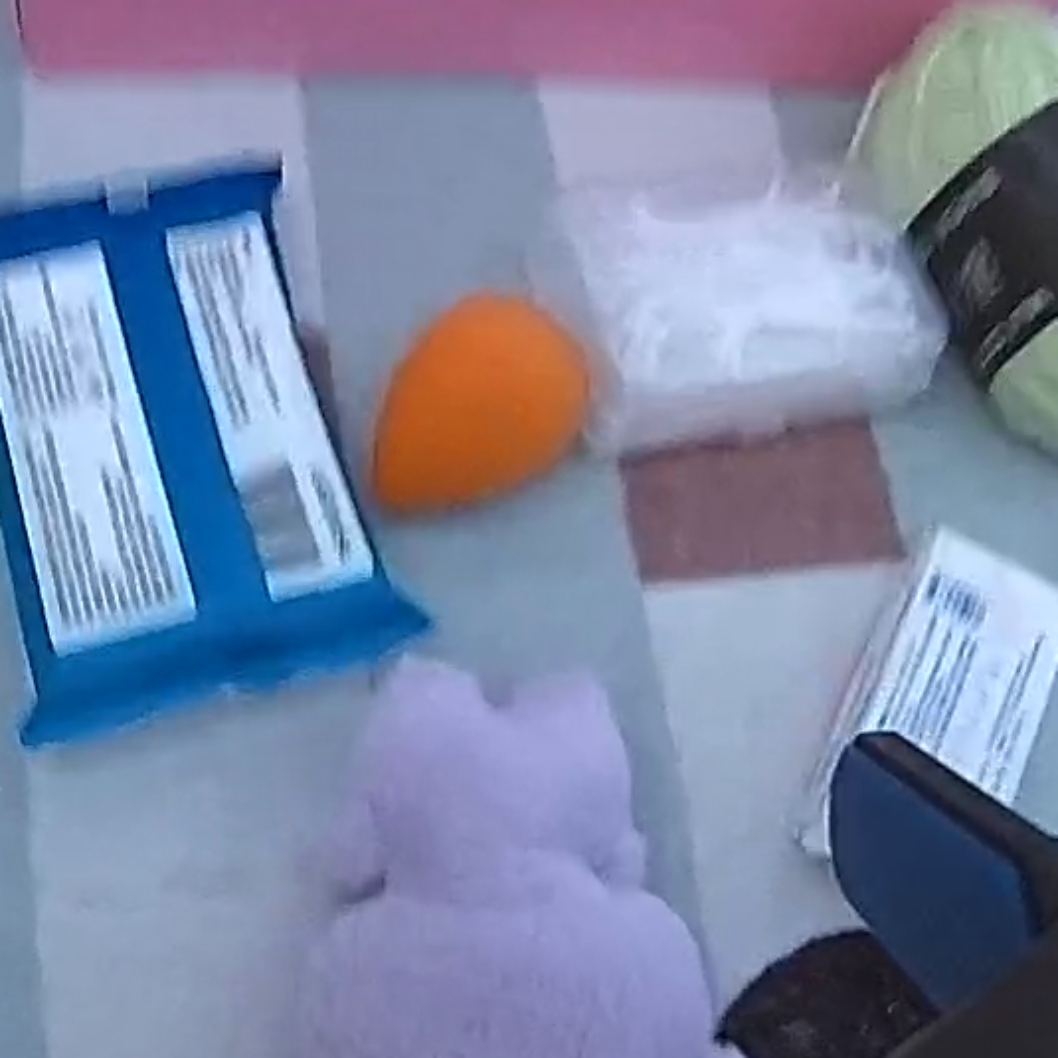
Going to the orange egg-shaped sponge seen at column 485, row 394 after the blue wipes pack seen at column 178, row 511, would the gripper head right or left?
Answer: right
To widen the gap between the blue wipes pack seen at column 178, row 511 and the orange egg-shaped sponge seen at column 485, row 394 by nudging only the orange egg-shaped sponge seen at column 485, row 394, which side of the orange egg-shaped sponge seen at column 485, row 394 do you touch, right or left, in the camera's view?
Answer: left
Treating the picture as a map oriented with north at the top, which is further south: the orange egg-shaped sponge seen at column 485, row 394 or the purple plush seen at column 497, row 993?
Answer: the purple plush
